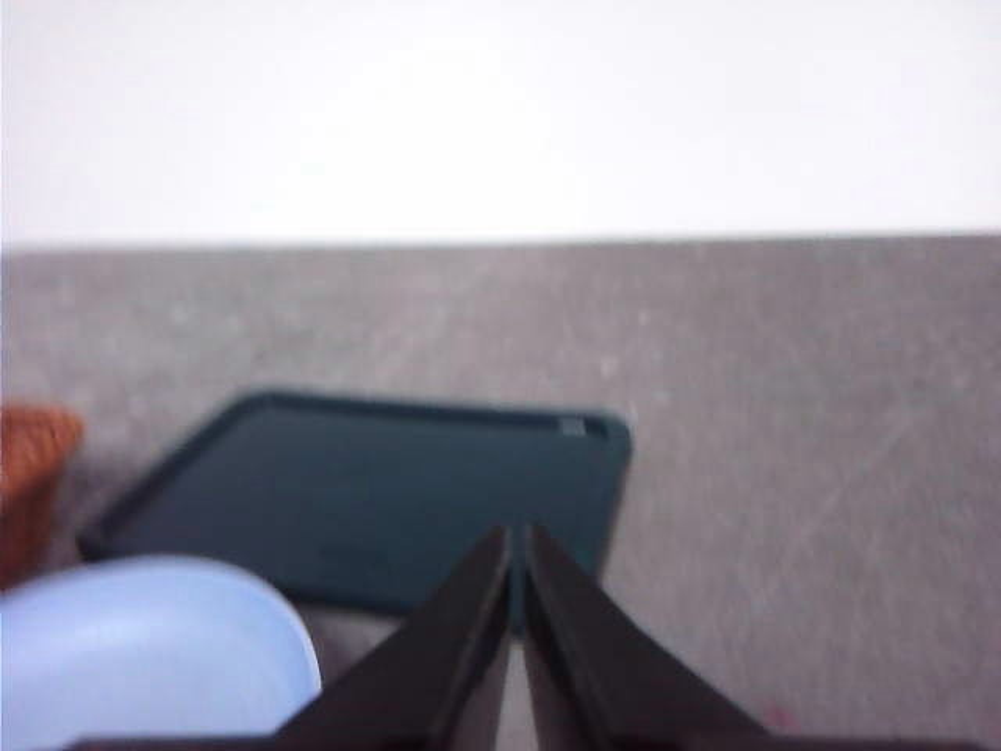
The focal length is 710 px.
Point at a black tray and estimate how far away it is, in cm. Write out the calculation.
Position in the image: (377, 492)
Endpoints: (127, 490), (616, 521)
Size in the image = √((616 - 127)² + (521 - 490)²) = 490 px
True size ≈ 26.6 cm
Distance = focal length · true size / size in the image = 710 · 26.6 / 490 = 38.5 cm
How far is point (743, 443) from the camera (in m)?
0.389
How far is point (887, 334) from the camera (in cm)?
48.8
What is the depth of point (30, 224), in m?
0.907
